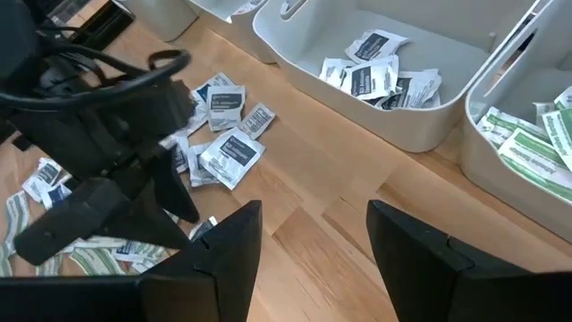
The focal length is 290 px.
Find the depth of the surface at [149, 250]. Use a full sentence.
The surface at [149, 250] sits 29.5 centimetres from the camera.
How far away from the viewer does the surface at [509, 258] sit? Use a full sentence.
The estimated depth of the surface at [509, 258] from the camera is 20.0 centimetres.
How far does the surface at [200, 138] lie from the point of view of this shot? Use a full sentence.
In camera coordinates, the surface at [200, 138] has a depth of 33.9 centimetres.
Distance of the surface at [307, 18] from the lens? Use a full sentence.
The distance between the lens and the surface at [307, 18] is 31.2 centimetres.
